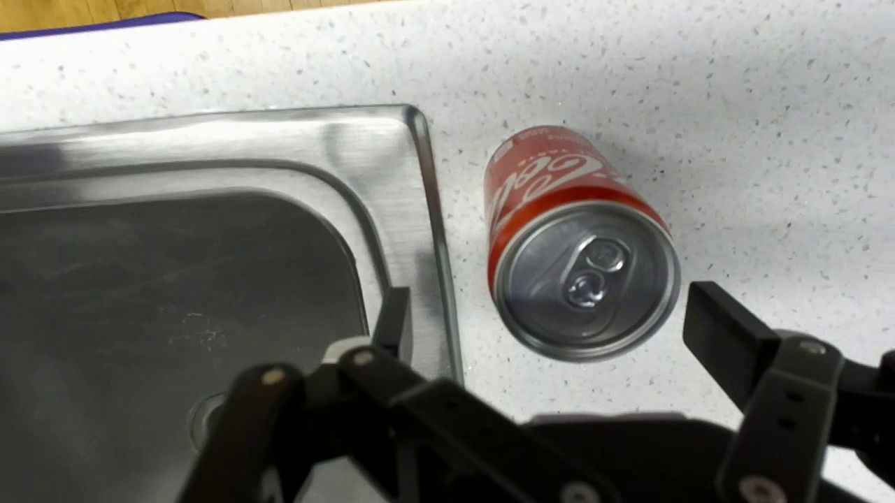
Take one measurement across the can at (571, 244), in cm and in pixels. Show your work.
Real span: about 5.2 cm
Edge pixels: (499, 313), (630, 189)
Apparent span = sqrt((630 - 499)^2 + (313 - 189)^2) = 180 px
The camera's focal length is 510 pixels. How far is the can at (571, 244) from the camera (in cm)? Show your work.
Depth = focal length * real span / apparent span = 510 * 5.2 / 180 = 14.7 cm
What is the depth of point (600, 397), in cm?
29.7
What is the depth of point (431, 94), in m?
0.230
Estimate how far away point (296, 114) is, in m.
0.234
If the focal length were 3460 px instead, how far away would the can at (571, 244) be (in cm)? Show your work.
Depth = focal length * real span / apparent span = 3460 * 5.2 / 180 = 100.0 cm
